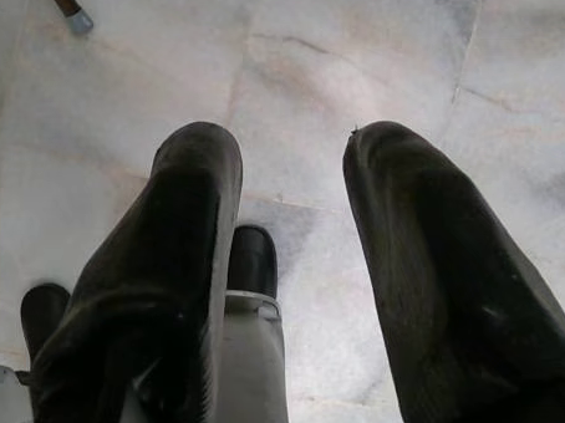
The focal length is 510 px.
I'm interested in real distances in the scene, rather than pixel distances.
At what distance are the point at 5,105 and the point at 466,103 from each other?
59.3cm

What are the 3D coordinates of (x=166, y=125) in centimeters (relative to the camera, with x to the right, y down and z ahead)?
(-14.9, -11.1, 63.9)

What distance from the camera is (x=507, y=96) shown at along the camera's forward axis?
2.172ft

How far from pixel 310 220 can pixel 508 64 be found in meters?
0.335

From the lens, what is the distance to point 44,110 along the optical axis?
632mm

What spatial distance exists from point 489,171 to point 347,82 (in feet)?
0.732

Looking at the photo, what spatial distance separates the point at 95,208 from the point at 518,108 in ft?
1.869

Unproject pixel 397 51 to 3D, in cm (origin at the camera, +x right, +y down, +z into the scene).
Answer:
(15.0, -20.8, 64.8)

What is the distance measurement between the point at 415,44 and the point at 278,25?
7.08 inches

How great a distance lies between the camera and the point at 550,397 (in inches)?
3.03

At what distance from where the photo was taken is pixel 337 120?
0.650 metres

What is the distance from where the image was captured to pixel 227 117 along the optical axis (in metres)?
0.642

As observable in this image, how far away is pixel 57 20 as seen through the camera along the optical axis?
24.69 inches

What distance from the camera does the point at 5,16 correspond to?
0.625m

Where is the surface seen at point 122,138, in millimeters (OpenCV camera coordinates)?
(-204, -93, 638)

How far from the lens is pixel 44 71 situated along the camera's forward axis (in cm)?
62.9

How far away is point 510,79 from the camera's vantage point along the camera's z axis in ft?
2.168

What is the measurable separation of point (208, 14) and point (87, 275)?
0.609m
